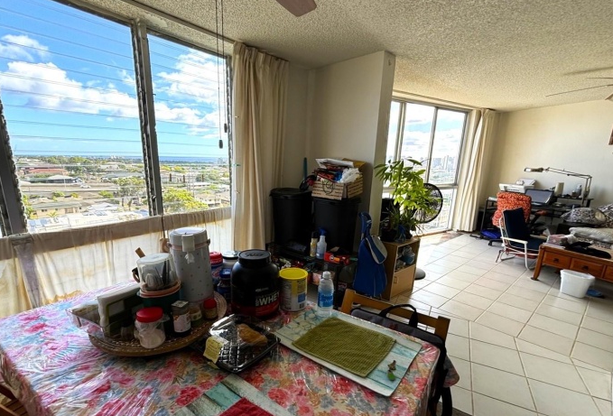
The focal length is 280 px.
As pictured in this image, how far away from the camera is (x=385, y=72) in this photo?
258 cm

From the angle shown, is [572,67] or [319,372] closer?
[319,372]

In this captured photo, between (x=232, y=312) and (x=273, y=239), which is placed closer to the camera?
(x=232, y=312)

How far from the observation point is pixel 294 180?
123 inches

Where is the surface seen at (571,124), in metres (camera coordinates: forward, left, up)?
(4.76, -4.26, 1.34)

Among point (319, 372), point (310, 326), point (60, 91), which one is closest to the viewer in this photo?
point (319, 372)

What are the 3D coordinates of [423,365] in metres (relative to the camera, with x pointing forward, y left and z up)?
(0.86, -0.37, -0.50)

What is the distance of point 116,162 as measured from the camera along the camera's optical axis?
1.97 metres

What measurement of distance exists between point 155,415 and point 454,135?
589cm

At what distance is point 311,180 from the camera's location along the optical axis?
2.76 meters

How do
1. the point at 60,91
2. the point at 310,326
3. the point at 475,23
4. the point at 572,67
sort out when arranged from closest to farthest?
1. the point at 310,326
2. the point at 60,91
3. the point at 475,23
4. the point at 572,67

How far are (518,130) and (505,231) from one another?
8.30ft

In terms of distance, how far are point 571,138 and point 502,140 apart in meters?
1.02

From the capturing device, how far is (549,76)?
317 cm

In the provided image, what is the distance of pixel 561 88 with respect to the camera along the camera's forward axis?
371 centimetres

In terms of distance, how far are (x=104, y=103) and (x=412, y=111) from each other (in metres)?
4.04

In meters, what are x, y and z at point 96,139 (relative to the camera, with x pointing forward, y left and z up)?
(1.86, 1.45, 0.46)

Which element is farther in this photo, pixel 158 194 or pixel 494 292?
pixel 494 292

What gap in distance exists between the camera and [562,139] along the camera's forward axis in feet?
15.9

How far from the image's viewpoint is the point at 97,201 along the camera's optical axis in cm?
189

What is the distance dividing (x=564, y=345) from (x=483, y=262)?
72.5 inches

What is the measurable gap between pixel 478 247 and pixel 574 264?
151 cm

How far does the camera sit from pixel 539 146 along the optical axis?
16.9 feet
